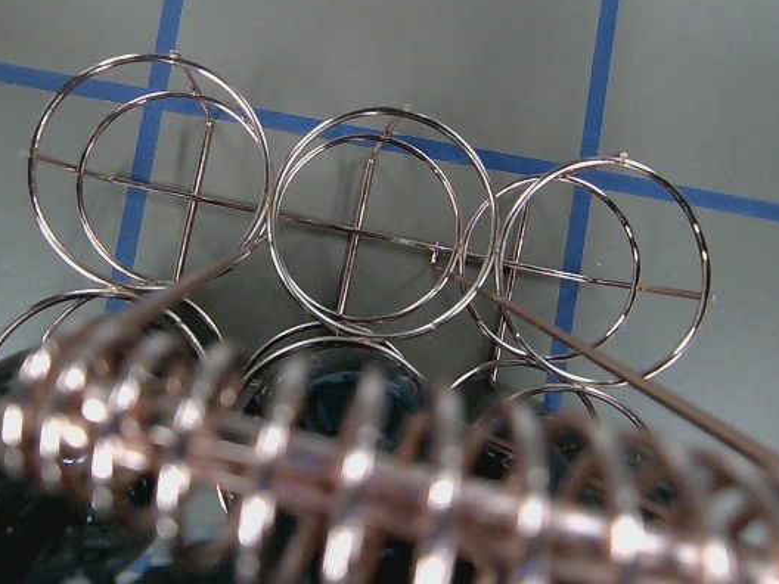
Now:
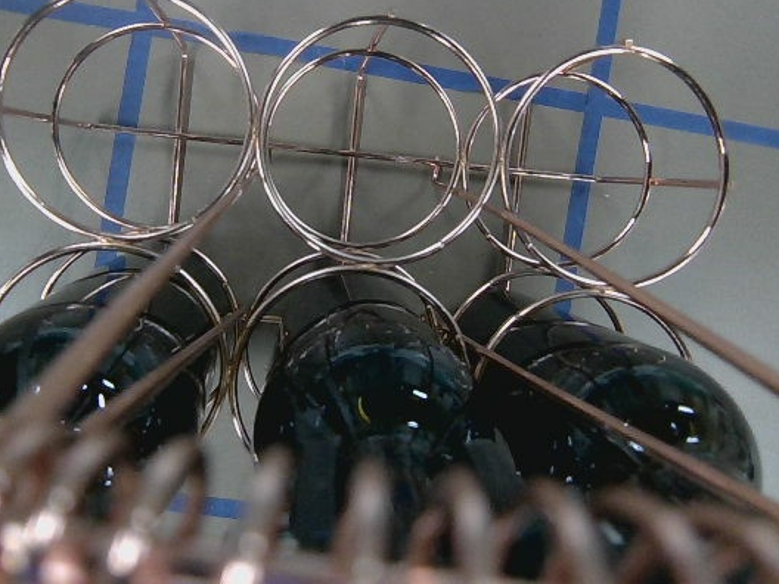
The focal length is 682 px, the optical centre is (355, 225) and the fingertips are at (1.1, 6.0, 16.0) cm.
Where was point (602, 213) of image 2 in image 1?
[591, 307]
